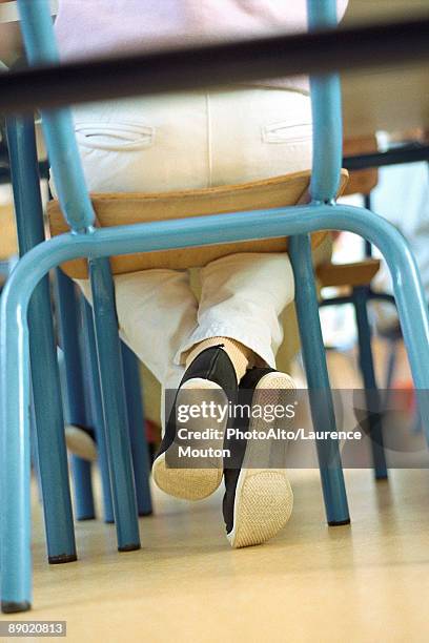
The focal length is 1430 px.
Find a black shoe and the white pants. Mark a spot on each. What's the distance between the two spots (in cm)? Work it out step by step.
Black shoe: pixel (252, 469), depth ≈ 157.7 cm
White pants: pixel (197, 163), depth ≈ 164.6 cm
Difference across the image ≈ 35.1 cm
Depth difference = 164.6 - 157.7 = 6.9 cm
Total distance = √(difference across the image² + depth difference²) = √(35.1² + 6.9²) = 35.8 cm
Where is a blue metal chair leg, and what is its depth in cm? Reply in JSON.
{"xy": [42, 349], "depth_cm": 176.6}
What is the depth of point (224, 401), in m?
1.587
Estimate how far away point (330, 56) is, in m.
0.930
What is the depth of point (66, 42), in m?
1.675
